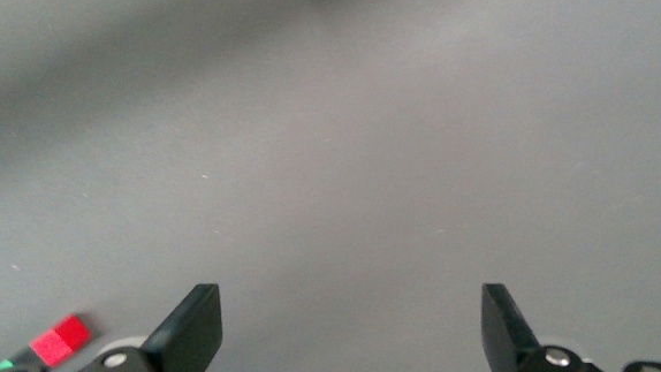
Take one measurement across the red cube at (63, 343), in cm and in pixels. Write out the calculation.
Real size ≈ 4.1 cm
Edge pixels: (52, 327), (71, 355)
Apparent size = √((71 - 52)² + (355 - 327)²) = 34 px
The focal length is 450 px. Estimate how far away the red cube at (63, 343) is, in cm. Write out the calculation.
Distance from the camera = focal length × real size / apparent size = 450 × 4.1 / 34 = 54.3 cm
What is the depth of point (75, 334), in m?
0.546
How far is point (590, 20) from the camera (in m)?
0.530
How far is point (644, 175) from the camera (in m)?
0.556
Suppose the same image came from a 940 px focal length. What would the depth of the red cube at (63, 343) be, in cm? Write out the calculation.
Distance from the camera = focal length × real size / apparent size = 940 × 4.1 / 34 = 113.4 cm
